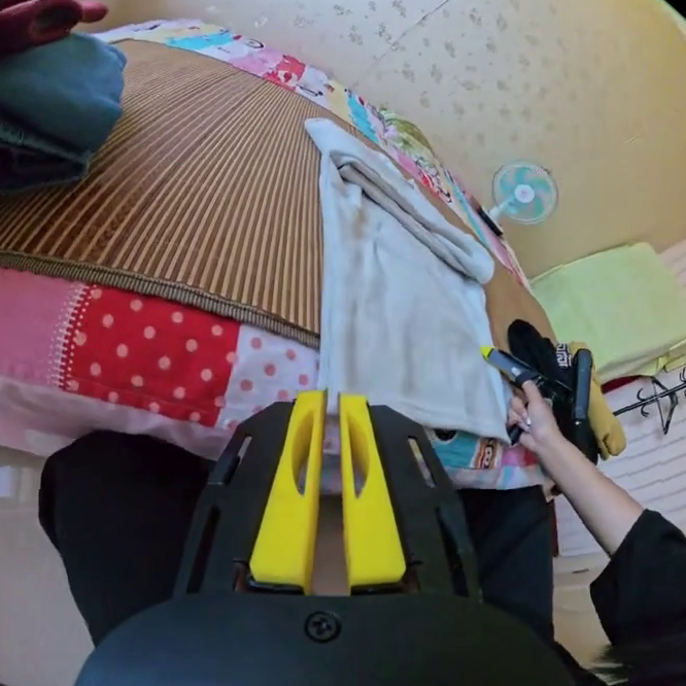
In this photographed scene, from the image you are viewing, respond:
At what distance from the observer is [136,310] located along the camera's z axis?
234 millimetres

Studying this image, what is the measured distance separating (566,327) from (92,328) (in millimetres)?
3251

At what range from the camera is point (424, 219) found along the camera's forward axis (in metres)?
0.70

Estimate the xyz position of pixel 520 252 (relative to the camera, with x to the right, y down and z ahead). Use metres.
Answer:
(1.779, -0.983, 2.605)

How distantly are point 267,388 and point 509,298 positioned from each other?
1278mm

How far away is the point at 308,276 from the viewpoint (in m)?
0.39

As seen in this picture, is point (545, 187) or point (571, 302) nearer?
point (545, 187)

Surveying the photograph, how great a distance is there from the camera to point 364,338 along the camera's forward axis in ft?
1.26

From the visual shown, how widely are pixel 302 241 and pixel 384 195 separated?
1.110ft

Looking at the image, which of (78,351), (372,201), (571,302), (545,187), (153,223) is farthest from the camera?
(571,302)

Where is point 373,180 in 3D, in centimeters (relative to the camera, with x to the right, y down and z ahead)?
(6.9, -37.4, 62.1)

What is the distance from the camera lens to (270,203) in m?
0.43

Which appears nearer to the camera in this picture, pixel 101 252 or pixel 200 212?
pixel 101 252

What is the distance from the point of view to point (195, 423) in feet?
0.85

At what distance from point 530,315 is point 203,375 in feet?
5.29

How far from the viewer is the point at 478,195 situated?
2202 millimetres

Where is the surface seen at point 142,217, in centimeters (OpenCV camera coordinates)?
(-22.5, -15.5, 27.6)

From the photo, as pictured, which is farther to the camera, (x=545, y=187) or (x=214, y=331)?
(x=545, y=187)

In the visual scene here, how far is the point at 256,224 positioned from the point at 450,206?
1.42 metres

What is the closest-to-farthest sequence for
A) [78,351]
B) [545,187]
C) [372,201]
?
[78,351]
[372,201]
[545,187]

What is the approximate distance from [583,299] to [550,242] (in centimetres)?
64.8

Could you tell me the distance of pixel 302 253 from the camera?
1.358ft

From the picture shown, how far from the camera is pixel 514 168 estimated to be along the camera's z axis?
1.75 metres
